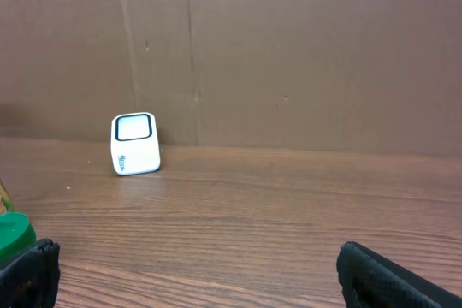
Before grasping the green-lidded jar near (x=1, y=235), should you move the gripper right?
No.
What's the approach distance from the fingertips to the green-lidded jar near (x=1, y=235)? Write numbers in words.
Fourteen centimetres.
